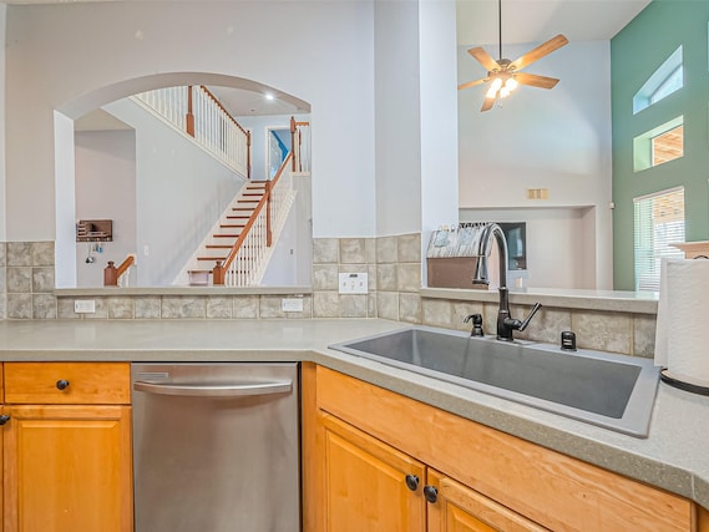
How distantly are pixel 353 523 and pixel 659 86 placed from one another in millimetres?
6462

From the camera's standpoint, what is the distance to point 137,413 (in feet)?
4.05

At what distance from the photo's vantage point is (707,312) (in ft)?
2.54

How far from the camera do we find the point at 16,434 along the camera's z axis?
1.26 metres

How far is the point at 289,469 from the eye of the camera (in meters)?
1.21

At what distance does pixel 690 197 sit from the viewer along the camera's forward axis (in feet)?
13.9

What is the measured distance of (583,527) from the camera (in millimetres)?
595

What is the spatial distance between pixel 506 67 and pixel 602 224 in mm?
3280

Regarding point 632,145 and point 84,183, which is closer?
point 84,183

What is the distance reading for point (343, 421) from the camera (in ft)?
3.56

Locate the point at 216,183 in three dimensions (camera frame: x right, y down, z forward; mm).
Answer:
(-2367, -1409, 6247)

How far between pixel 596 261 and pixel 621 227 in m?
0.58

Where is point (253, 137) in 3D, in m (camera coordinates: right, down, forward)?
(-2.32, -2.95, 8.40)

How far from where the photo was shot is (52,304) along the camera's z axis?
1.94 m

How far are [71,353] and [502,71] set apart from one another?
152 inches

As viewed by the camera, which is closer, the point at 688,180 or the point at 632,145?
the point at 688,180

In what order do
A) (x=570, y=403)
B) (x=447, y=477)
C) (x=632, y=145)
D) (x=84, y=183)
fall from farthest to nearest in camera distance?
(x=632, y=145)
(x=84, y=183)
(x=570, y=403)
(x=447, y=477)

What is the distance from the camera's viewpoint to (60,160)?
1.98 metres

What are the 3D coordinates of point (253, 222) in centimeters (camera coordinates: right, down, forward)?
(-139, -60, 504)

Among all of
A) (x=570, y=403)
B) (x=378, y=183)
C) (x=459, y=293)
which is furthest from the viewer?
(x=378, y=183)

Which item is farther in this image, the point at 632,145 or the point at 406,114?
the point at 632,145

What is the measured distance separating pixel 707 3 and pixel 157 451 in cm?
628

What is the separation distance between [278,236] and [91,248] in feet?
7.84
